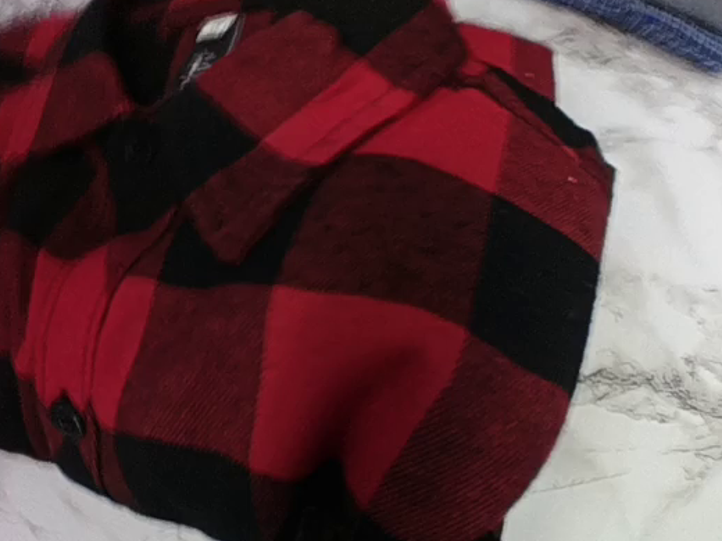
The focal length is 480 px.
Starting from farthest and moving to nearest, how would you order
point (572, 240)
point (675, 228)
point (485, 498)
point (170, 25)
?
1. point (675, 228)
2. point (170, 25)
3. point (572, 240)
4. point (485, 498)

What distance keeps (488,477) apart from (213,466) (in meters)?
0.05

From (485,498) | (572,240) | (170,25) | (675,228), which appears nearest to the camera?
(485,498)

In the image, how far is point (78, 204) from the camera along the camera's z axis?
12.5cm

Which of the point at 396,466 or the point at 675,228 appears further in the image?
the point at 675,228

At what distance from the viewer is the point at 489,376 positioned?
7.9 cm

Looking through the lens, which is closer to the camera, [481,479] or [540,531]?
[481,479]

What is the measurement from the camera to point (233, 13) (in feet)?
0.48

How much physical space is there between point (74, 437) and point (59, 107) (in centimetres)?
10.8

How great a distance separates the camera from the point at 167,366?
9.8 centimetres

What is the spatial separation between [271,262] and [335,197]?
1.9 centimetres

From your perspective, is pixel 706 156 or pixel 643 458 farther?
pixel 706 156

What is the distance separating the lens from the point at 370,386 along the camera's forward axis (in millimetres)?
85

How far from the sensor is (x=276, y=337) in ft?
0.30

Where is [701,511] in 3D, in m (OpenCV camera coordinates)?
(0.145, 0.100, 0.149)

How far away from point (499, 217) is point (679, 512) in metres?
0.16

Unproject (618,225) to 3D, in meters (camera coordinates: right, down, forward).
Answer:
(0.104, -0.019, 0.174)

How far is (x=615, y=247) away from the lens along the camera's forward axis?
0.17 meters

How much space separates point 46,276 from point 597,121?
0.705 feet

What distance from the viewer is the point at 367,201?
9.6 centimetres

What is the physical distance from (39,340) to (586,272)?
0.14 m

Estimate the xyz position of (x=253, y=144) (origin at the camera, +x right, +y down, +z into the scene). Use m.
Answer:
(-0.025, -0.029, 0.108)

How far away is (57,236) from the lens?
0.12 meters
